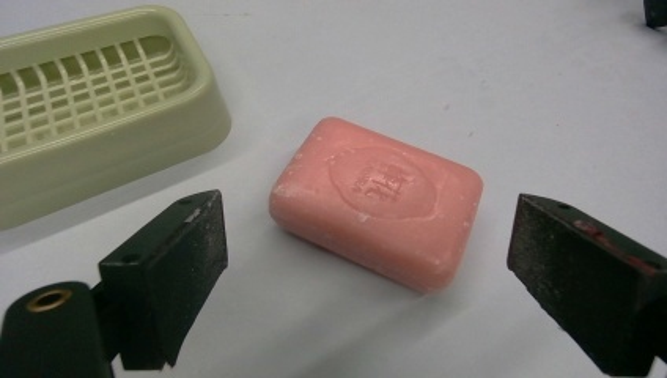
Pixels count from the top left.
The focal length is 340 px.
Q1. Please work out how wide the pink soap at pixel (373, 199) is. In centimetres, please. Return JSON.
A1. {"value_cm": 7.4}

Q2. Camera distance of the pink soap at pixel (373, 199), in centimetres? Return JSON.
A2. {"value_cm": 13.2}

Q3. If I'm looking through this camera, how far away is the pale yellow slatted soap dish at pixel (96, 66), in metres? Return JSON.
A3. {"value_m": 0.188}

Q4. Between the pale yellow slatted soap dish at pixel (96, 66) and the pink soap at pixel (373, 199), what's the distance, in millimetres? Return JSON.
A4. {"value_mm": 173}

